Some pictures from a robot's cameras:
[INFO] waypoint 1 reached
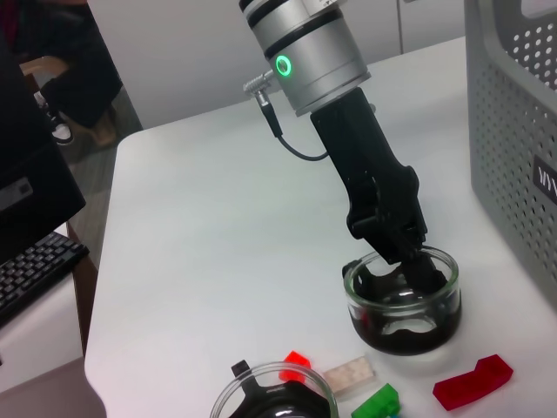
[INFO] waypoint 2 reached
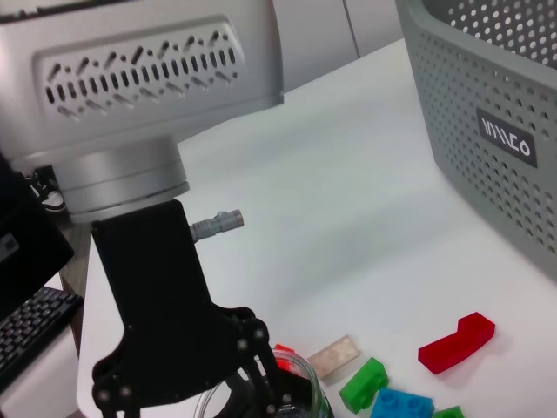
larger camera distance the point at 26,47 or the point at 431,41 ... The point at 431,41
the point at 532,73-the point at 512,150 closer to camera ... The point at 532,73
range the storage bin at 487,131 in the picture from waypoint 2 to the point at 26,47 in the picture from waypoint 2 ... 10.0 inches
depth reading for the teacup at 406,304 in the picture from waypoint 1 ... 13.6 inches
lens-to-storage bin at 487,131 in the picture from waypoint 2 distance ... 12.7 inches
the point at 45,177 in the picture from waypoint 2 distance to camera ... 85.0 inches
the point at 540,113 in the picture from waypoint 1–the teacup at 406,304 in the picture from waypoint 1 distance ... 5.6 inches
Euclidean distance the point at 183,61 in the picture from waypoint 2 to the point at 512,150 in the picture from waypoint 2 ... 8.0 inches
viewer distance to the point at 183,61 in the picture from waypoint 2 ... 7.6 inches
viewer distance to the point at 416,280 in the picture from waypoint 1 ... 14.4 inches
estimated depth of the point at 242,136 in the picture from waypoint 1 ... 25.3 inches
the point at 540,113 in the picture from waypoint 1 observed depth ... 11.8 inches
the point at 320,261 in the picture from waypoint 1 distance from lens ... 17.7 inches
